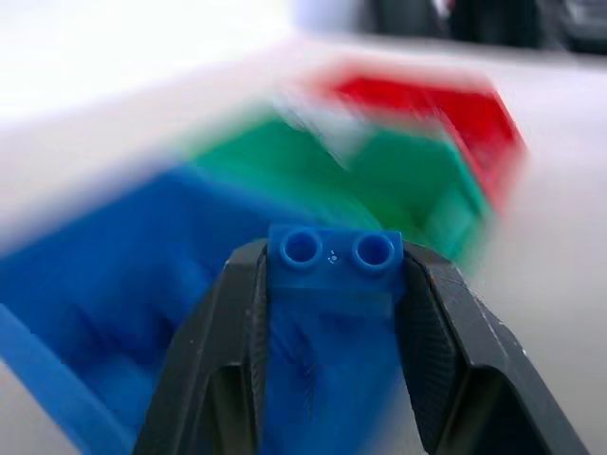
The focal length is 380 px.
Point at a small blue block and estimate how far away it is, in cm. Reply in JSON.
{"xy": [340, 272], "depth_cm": 8.8}
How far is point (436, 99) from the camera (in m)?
0.356
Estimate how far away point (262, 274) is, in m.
0.084
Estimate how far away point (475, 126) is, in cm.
34.0
